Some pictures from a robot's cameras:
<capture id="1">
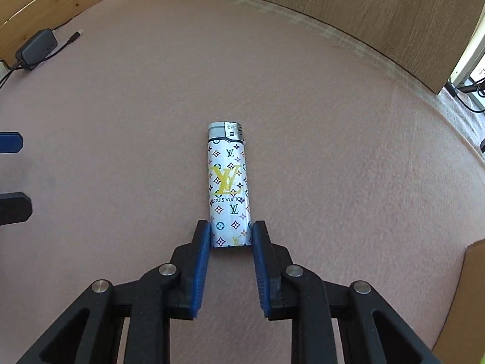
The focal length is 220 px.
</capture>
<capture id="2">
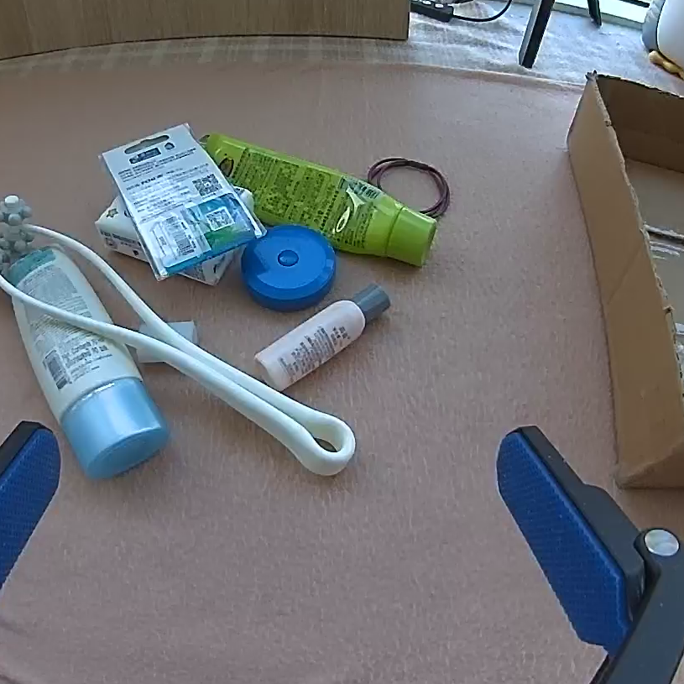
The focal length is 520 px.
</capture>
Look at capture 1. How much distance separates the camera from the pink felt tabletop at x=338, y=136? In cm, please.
15.8 cm or so.
